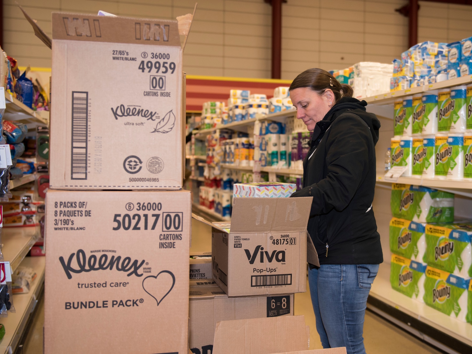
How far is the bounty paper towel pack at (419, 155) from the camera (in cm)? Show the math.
Edges: (418, 137), (418, 177)
Actual size ≈ 26.5 cm
Apparent size = 177 − 137 = 40 px
Focal length ≈ 400 px
Depth = focal length × actual size / apparent size = 400 × 26.5 / 40 = 265.0 cm
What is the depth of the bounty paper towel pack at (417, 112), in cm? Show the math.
Edges: (418, 94), (417, 135)
Actual size ≈ 27.5 cm
Apparent size = √((418 − 417)² + (135 − 94)²) = 41 px
Depth = focal length × actual size / apparent size = 400 × 27.5 / 41 = 268.3 cm
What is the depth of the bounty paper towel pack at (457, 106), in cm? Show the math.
Edges: (458, 85), (457, 133)
Actual size ≈ 28.1 cm
Apparent size = √((458 − 457)² + (133 − 85)²) = 48 px
Depth = focal length × actual size / apparent size = 400 × 28.1 / 48 = 234.2 cm
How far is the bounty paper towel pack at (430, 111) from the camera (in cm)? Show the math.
Edges: (429, 93), (429, 134)
Actual size ≈ 25.9 cm
Apparent size = 134 − 93 = 41 px
Depth = focal length × actual size / apparent size = 400 × 25.9 / 41 = 252.7 cm
